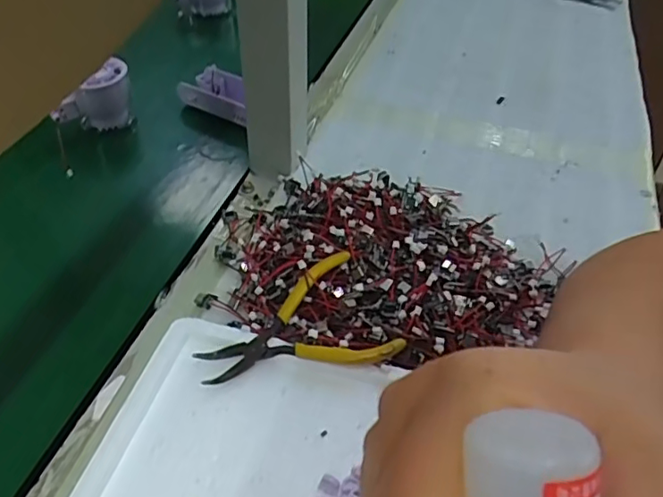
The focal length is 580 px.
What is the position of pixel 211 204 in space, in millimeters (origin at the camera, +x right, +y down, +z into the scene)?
(-105, -39, 504)

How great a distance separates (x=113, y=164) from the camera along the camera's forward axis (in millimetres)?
586

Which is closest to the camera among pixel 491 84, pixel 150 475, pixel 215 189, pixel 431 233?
pixel 150 475

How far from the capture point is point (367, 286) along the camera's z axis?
368mm

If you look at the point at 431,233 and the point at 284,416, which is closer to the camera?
the point at 284,416

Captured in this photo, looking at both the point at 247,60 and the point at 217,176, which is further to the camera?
the point at 217,176

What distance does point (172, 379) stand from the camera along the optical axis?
0.334 m

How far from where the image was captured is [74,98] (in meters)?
0.532

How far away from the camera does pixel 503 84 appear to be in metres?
0.682

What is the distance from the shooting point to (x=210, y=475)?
0.298 meters

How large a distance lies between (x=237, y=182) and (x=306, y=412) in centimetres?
23.3

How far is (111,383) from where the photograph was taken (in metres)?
0.355

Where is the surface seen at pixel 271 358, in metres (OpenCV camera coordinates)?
(-0.036, 0.065, 0.342)

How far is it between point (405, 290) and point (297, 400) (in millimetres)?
97

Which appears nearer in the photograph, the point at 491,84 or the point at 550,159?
the point at 550,159

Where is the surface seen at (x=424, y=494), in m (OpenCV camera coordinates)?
(0.018, 0.047, 0.111)

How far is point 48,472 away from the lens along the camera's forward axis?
316 millimetres

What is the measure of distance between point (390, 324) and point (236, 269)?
0.121m

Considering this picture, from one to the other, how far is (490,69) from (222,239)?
0.404 metres

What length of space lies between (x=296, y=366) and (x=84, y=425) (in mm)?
127

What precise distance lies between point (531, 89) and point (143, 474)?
0.638 meters

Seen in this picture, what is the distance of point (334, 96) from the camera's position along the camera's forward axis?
0.591m

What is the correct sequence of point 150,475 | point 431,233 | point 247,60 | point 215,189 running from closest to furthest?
point 150,475
point 431,233
point 247,60
point 215,189
